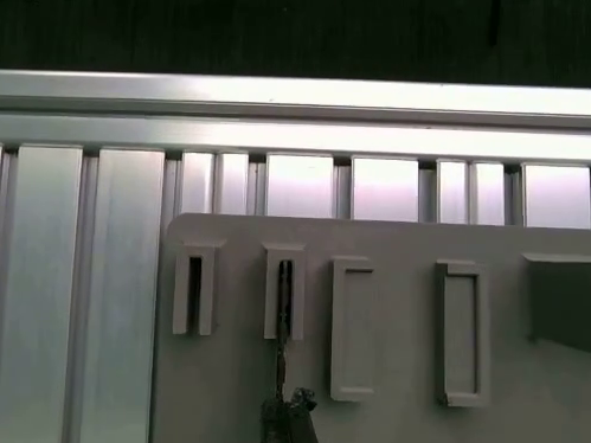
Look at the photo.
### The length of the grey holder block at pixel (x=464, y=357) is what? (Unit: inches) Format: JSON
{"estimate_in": 2.3}

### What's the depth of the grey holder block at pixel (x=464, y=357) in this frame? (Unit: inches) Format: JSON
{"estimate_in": 7.6}

